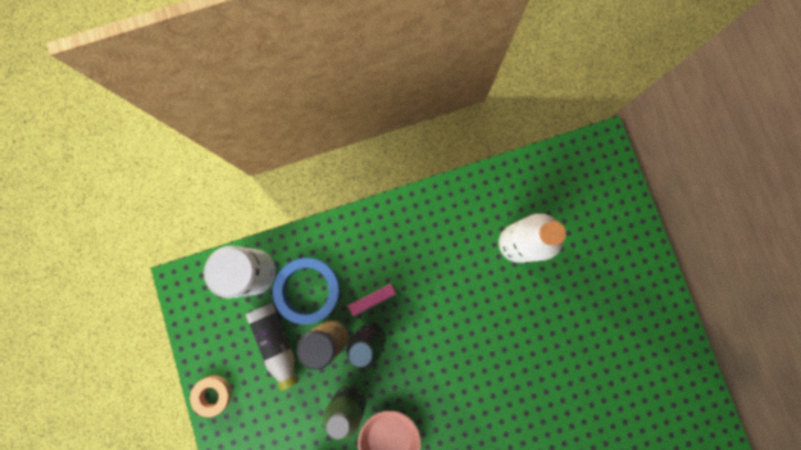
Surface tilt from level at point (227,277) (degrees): 0
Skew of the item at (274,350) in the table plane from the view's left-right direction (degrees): 66
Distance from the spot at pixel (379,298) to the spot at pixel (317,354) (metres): 0.15
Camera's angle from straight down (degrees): 6
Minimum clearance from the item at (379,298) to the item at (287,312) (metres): 0.02
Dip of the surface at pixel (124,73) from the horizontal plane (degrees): 90
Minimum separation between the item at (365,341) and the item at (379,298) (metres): 0.02
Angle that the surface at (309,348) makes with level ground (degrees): 0
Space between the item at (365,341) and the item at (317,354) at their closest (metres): 0.01
